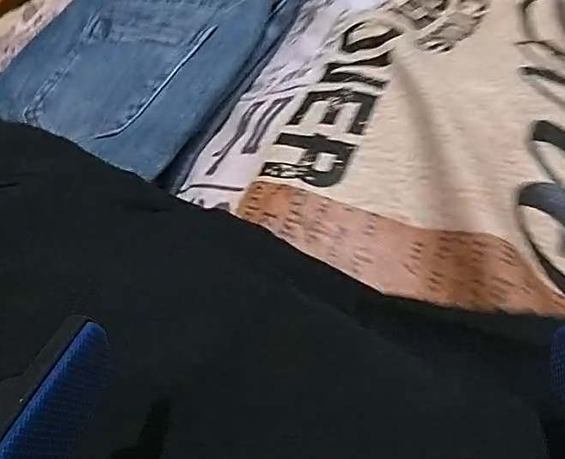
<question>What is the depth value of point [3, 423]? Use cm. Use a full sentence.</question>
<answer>Point [3, 423] is at a depth of 8.0 centimetres.</answer>
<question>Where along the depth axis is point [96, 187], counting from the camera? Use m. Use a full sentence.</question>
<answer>Along the camera's viewing axis, point [96, 187] is 0.239 metres out.</answer>
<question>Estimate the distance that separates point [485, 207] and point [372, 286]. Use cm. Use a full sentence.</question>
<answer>The actual distance between point [485, 207] and point [372, 286] is close to 5.7 centimetres.</answer>
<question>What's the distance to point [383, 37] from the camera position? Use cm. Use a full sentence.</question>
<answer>Relative to the camera, point [383, 37] sits at a depth of 28.0 centimetres.</answer>
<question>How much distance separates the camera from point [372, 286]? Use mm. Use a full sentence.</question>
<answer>From where the picture was taken, point [372, 286] is about 216 millimetres away.</answer>
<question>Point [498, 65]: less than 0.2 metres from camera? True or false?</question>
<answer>False</answer>
